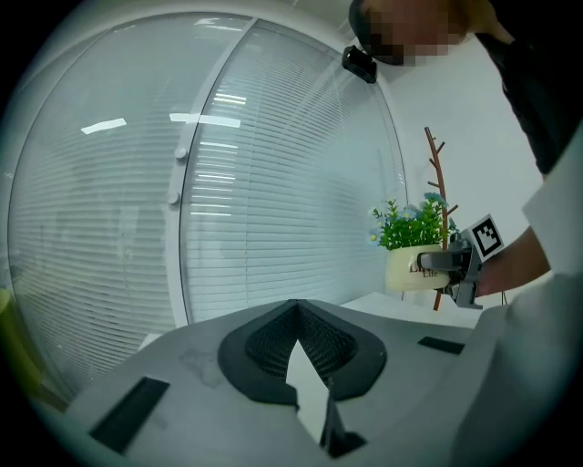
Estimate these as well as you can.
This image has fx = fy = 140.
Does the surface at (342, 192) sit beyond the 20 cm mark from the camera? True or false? true
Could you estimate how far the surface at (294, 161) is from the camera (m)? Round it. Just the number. 0.38
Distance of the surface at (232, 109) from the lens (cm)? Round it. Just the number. 28
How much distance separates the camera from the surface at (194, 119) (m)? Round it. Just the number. 0.24
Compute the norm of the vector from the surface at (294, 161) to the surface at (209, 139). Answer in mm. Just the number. 237
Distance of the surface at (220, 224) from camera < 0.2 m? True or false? false
